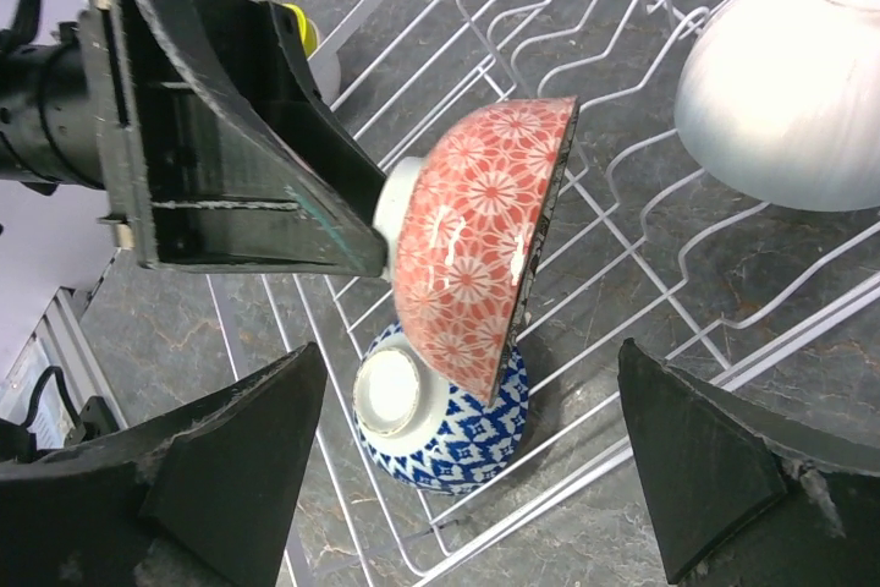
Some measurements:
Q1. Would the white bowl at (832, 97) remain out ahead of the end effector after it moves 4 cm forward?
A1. Yes.

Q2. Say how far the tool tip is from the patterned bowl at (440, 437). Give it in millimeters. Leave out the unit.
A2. 143

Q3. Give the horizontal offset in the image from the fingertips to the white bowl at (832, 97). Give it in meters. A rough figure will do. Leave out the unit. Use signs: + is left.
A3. -0.13

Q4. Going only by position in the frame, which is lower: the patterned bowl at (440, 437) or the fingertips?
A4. The patterned bowl at (440, 437).

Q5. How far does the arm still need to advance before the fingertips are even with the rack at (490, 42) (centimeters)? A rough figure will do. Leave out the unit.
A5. 33

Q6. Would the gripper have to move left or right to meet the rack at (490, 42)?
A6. right

